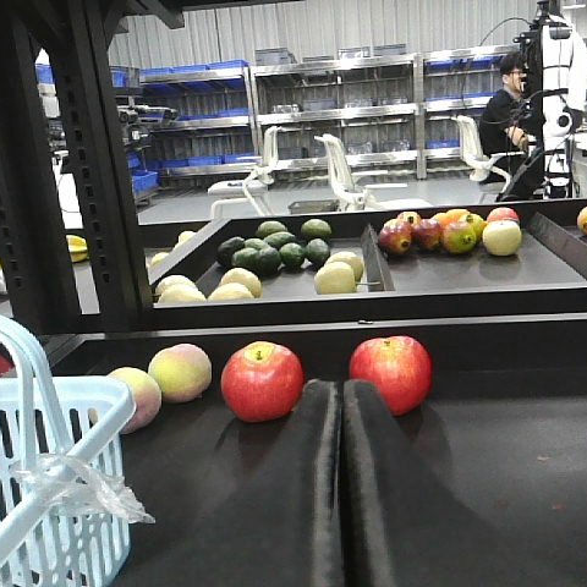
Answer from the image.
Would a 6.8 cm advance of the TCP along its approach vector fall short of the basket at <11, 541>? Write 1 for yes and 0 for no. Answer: 1
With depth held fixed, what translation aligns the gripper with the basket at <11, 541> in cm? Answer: left: 17.9, down: 18.8
